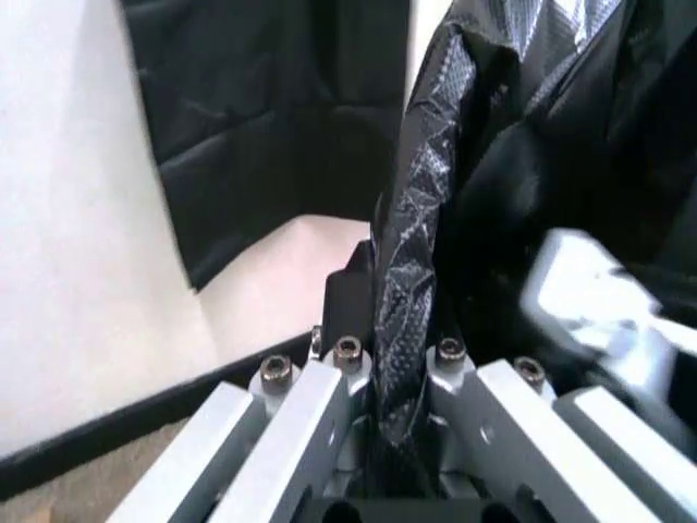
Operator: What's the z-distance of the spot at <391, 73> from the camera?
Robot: About 39.9 centimetres from the camera.
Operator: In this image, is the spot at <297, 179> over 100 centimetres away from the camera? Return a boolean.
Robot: false
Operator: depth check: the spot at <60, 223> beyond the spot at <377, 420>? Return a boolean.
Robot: true
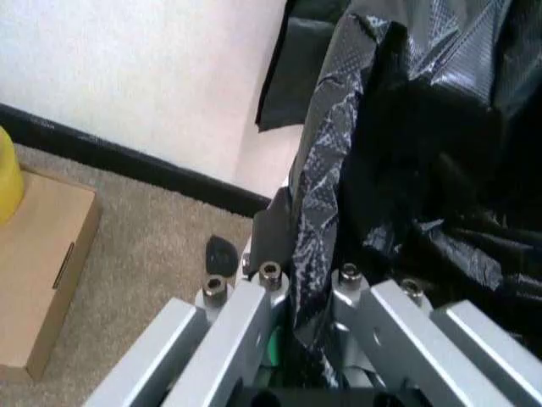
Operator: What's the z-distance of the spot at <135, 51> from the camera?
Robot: About 36.1 centimetres from the camera.
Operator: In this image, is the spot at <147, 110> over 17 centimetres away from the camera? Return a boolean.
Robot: true
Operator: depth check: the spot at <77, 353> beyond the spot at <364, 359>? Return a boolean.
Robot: true
